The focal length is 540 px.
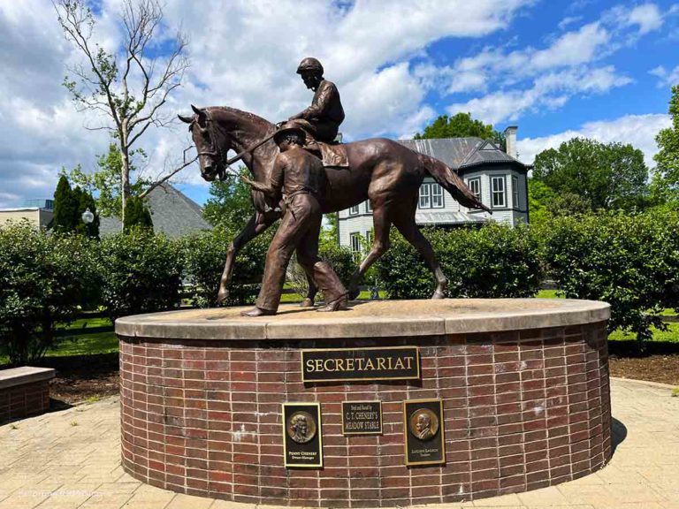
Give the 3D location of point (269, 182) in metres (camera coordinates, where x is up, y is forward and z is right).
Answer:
(0.78, 5.82, -0.76)

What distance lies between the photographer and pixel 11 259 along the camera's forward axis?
9.88m

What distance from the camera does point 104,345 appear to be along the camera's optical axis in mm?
14930

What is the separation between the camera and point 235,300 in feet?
41.9

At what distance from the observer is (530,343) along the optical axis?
4.37 meters

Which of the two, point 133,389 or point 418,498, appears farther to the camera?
point 133,389

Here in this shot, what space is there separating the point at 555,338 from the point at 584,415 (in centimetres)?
76

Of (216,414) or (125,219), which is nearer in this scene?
(216,414)

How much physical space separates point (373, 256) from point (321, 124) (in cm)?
170

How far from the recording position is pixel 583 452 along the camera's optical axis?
4.57 meters

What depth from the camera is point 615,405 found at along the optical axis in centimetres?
738

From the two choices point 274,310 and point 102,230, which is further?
point 102,230

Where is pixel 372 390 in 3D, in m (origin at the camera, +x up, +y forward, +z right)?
(-1.05, 4.15, 0.26)

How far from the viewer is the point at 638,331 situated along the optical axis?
11047 millimetres

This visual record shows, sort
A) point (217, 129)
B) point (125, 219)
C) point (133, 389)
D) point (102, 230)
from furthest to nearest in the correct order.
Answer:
1. point (102, 230)
2. point (125, 219)
3. point (217, 129)
4. point (133, 389)

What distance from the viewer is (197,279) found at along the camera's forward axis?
1272 cm

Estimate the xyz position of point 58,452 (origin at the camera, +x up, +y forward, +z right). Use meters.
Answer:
(-2.17, 5.85, -3.07)

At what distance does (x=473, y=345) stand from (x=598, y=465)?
5.72ft

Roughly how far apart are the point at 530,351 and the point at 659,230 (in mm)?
8074

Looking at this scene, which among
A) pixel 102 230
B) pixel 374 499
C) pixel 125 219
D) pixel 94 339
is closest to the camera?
pixel 374 499

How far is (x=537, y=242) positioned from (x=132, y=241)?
9136mm

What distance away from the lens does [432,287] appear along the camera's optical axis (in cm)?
1226

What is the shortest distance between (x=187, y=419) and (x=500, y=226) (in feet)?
32.0
